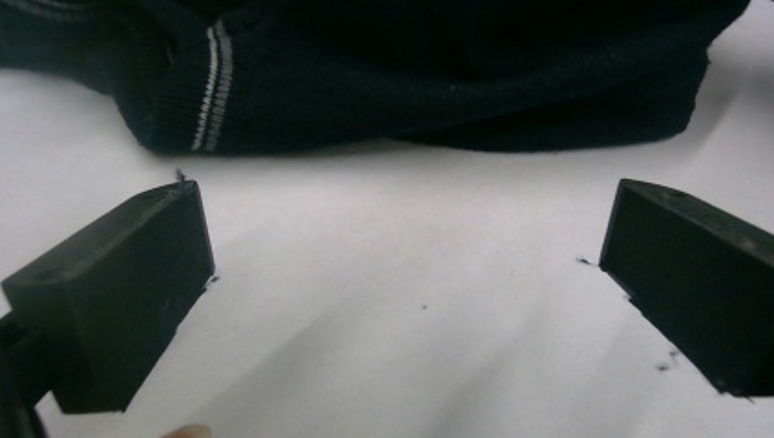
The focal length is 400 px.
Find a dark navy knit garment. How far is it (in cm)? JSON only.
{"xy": [508, 95], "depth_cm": 18.2}
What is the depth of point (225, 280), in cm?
12.2
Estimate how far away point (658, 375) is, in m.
0.122
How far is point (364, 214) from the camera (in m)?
0.145
